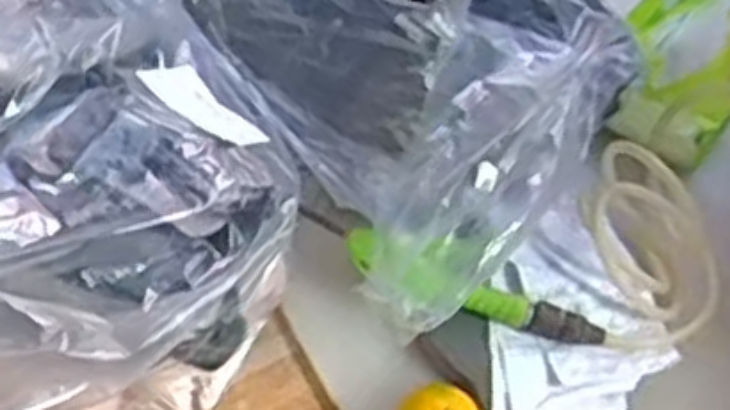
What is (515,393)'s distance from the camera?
2.534 ft

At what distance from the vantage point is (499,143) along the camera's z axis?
2.355 ft

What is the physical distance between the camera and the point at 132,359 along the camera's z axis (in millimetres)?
536

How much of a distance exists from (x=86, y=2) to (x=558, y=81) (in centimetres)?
30.6

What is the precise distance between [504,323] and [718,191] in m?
0.233

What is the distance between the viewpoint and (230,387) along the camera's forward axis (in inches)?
30.80

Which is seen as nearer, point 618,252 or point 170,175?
point 170,175

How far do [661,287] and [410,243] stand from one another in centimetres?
18.8

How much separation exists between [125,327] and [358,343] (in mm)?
272

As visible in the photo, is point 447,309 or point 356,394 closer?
point 447,309

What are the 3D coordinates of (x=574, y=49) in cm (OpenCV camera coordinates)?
(13.8, -10.3, 78.2)

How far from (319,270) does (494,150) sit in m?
0.154

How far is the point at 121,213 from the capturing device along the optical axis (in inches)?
22.25

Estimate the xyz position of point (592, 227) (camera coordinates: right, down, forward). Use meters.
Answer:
(0.163, 0.016, 0.846)

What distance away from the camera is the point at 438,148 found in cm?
72.5

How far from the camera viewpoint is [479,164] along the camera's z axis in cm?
70.8

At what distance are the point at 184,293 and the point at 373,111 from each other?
0.268 m

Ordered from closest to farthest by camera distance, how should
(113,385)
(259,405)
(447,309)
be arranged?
(113,385) < (447,309) < (259,405)

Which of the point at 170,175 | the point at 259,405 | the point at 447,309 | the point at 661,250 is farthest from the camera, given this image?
the point at 661,250

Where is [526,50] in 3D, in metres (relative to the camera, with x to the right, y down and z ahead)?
(0.105, -0.101, 0.772)

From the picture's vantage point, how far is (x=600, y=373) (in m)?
0.783

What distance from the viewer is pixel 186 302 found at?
1.829 feet

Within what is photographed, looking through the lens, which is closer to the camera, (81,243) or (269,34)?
(81,243)
